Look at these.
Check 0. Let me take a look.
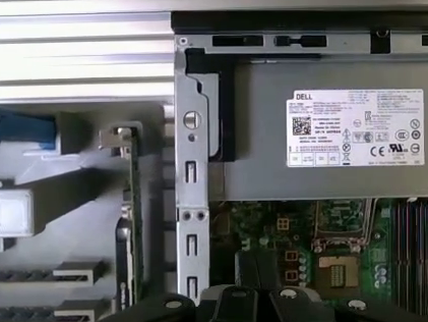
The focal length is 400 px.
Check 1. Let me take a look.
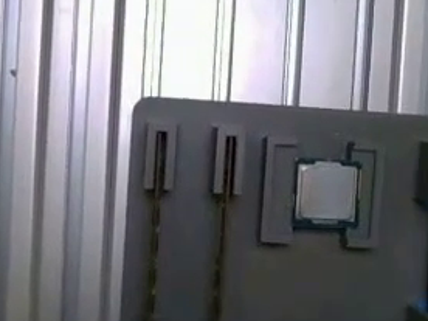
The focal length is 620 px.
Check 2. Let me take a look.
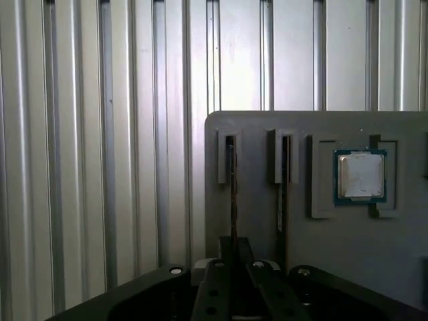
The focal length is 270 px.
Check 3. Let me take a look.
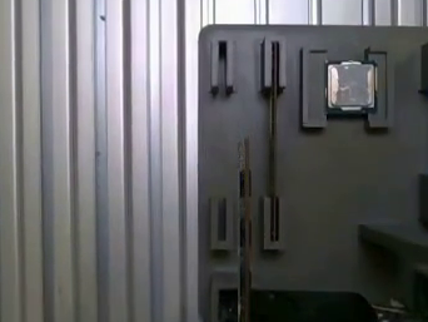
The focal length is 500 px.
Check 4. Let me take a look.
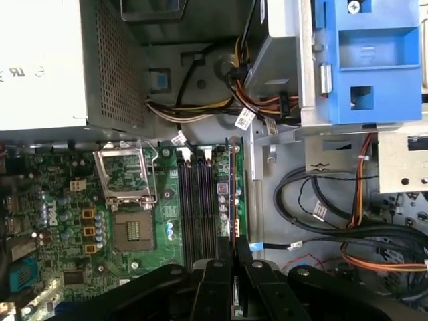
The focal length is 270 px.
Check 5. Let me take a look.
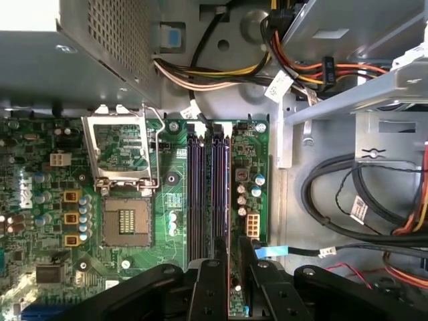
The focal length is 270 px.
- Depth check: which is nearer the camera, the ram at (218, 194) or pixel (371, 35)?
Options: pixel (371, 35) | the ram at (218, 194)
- pixel (371, 35)
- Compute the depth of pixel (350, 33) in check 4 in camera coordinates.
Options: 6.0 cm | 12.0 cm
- 12.0 cm
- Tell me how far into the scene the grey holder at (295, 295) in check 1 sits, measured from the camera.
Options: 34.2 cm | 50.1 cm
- 34.2 cm
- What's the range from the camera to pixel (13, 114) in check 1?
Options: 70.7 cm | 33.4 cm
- 33.4 cm
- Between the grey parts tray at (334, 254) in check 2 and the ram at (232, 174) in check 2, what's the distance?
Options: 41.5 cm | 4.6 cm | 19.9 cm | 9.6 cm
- 9.6 cm
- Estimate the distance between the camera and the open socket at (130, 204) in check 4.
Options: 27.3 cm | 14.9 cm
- 27.3 cm
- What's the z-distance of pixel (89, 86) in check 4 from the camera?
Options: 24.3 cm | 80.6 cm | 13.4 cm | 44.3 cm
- 13.4 cm
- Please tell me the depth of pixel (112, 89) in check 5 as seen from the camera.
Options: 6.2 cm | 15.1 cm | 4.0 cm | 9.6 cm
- 15.1 cm
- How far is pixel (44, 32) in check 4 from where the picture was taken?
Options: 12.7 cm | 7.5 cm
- 12.7 cm
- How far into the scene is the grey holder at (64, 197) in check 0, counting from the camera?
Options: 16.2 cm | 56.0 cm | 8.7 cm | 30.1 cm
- 30.1 cm
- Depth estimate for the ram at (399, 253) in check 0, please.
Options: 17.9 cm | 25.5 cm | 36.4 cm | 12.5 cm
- 36.4 cm
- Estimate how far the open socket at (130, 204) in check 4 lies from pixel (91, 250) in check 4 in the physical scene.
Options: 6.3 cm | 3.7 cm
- 6.3 cm
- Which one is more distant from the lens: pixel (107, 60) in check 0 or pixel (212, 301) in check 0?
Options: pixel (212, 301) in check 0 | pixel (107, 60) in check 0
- pixel (107, 60) in check 0
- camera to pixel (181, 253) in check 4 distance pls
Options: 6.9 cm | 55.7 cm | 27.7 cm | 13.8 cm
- 27.7 cm
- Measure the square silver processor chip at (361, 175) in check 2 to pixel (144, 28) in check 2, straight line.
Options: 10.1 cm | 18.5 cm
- 18.5 cm
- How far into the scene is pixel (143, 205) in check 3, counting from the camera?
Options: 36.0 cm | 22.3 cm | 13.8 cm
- 36.0 cm
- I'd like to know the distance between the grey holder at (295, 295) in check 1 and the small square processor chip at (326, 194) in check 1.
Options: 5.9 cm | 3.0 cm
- 5.9 cm
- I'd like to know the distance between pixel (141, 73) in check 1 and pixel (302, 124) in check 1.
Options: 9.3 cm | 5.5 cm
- 9.3 cm
